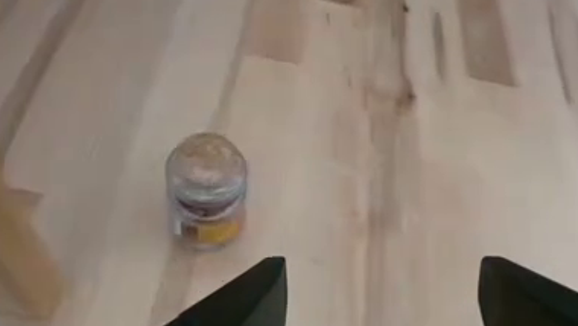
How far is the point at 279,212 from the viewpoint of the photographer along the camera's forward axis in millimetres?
293

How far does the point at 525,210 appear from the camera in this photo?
32.2 cm

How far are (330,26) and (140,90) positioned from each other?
0.525 feet

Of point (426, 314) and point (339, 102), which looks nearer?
point (426, 314)

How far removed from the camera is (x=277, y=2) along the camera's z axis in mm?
408

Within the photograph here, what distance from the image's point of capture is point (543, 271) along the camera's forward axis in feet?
0.968

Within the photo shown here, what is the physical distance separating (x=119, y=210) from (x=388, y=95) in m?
0.204

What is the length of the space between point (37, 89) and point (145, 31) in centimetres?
8.5

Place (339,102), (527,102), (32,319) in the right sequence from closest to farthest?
(32,319), (339,102), (527,102)

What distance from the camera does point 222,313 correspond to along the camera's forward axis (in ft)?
0.249

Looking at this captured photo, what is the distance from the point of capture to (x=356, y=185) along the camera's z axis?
313 mm

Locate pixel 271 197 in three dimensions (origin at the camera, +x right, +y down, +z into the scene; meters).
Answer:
(-0.010, 0.021, 0.298)

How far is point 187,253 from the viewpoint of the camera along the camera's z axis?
10.57 inches

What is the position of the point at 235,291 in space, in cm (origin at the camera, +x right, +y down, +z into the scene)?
(-0.9, 2.2, 8.5)

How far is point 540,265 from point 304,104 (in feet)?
0.618

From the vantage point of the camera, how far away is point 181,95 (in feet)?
1.096

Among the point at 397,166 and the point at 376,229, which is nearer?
the point at 376,229

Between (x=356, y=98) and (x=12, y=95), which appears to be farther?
(x=356, y=98)

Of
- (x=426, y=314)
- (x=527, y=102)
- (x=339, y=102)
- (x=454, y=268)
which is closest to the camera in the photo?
(x=426, y=314)

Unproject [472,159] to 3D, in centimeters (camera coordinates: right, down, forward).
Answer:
(13.0, -0.3, 34.2)

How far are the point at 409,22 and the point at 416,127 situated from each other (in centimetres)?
11.8

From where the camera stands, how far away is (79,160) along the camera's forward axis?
293mm

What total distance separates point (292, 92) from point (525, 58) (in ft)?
0.713
